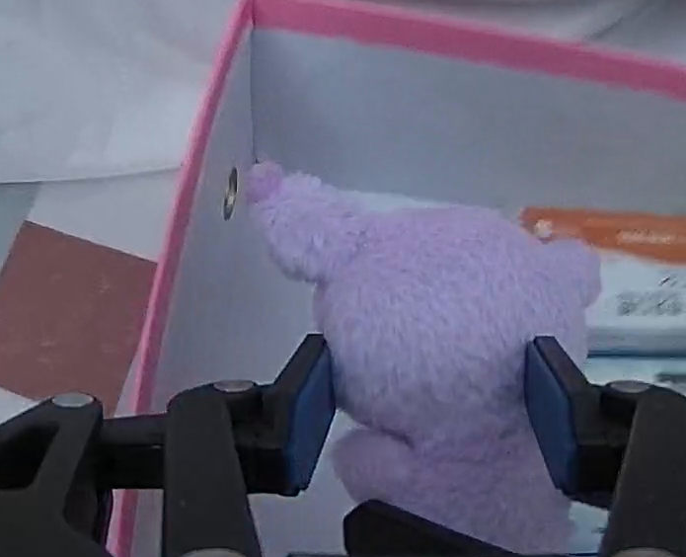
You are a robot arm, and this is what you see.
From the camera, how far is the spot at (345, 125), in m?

0.257

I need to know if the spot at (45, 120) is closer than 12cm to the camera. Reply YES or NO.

NO

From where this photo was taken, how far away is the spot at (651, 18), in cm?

29.3

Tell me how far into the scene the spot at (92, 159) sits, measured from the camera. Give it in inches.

11.1

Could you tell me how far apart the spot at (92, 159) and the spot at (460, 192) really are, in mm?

149

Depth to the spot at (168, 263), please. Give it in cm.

17.1

